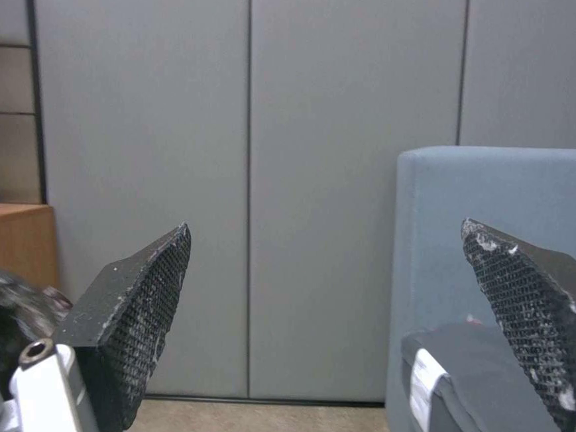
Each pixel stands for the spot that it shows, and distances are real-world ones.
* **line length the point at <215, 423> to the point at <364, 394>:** 17.9 inches
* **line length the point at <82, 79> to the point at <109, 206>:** 10.0 inches
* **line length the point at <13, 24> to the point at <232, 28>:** 21.9 inches
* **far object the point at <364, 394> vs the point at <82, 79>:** the point at <364, 394>
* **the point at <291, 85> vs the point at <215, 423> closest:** the point at <291, 85>
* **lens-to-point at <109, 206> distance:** 35.3 inches
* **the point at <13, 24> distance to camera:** 32.6 inches
